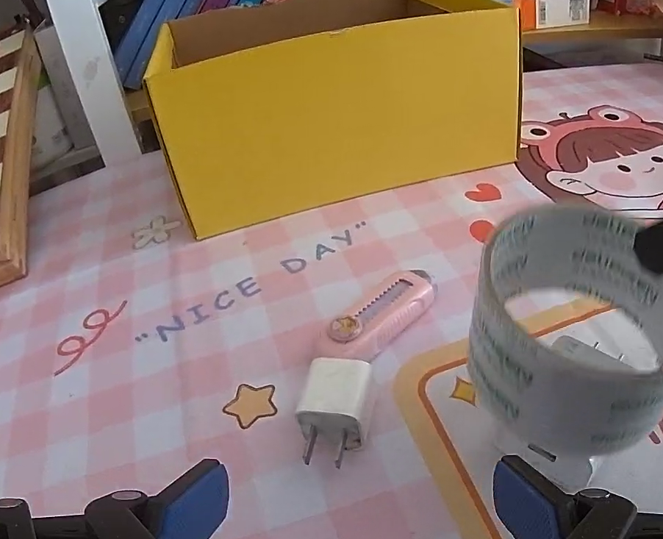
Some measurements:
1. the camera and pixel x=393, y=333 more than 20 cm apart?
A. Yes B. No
A
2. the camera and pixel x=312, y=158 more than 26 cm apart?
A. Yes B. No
A
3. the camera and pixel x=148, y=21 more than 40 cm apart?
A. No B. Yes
B
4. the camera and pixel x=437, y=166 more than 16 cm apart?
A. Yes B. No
A
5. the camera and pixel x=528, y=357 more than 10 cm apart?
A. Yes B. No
A
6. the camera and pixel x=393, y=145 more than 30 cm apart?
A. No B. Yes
B
